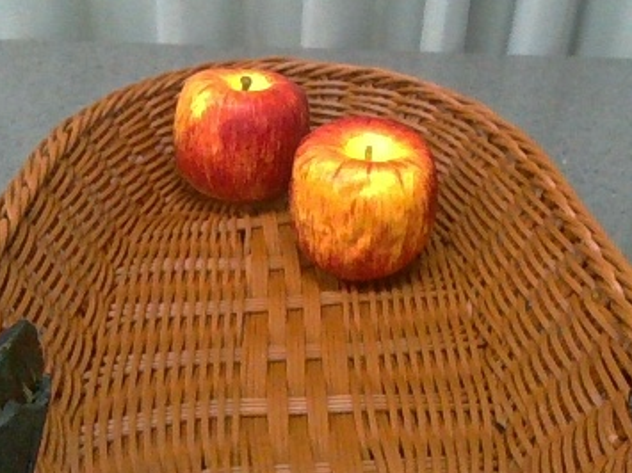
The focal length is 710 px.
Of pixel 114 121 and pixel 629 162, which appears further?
pixel 629 162

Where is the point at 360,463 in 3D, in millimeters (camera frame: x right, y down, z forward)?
(15, 80, 259)

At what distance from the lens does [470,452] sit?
10.42 inches

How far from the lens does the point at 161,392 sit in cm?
27.7

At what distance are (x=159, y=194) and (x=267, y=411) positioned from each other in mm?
156

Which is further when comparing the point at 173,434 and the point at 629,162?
the point at 629,162

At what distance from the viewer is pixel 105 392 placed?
0.27 meters

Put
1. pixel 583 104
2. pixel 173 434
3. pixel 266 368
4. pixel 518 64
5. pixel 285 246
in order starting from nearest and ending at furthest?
pixel 173 434, pixel 266 368, pixel 285 246, pixel 583 104, pixel 518 64

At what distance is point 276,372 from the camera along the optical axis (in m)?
0.29

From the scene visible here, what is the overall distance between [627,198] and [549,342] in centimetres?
20.8

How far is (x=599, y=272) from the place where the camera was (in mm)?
265

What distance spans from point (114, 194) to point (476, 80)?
35.9 centimetres

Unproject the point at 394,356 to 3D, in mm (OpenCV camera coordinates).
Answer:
(32, 49, 301)

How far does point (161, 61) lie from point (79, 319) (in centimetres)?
36.2

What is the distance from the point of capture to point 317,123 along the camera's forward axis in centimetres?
41.9

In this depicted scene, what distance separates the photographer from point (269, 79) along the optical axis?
0.36 metres

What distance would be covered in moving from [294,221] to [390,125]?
0.06m

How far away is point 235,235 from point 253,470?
13.7cm

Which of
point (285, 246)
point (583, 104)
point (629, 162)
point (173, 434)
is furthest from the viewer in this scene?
point (583, 104)

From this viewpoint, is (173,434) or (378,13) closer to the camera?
(173,434)

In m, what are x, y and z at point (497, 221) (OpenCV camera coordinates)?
(0.083, -0.007, 0.333)

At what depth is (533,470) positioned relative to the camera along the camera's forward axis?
25.0 cm

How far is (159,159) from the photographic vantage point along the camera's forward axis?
389mm
